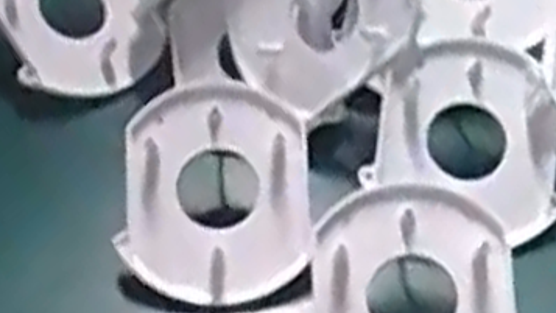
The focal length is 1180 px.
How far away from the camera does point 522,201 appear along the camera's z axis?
0.385 meters

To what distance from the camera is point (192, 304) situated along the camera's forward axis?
36.5 cm

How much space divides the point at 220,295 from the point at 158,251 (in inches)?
0.94

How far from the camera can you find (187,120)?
384 mm

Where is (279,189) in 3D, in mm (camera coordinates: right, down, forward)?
(0, 10, 373)

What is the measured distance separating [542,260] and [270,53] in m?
0.119

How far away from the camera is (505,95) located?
0.396m

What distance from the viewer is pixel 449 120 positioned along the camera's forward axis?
421 mm

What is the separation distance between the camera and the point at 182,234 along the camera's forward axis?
1.220ft

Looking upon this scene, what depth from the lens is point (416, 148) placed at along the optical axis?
0.392m

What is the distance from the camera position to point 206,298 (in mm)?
367

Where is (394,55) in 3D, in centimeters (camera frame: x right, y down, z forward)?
(3.9, -3.4, 39.6)

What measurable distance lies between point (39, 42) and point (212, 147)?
9.8 cm

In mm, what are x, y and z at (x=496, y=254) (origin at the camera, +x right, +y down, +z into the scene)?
(63, 29, 345)

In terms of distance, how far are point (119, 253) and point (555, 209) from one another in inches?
5.57

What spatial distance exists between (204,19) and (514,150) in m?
0.122

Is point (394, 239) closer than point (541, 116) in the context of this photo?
Yes

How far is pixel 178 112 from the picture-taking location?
1.261 ft
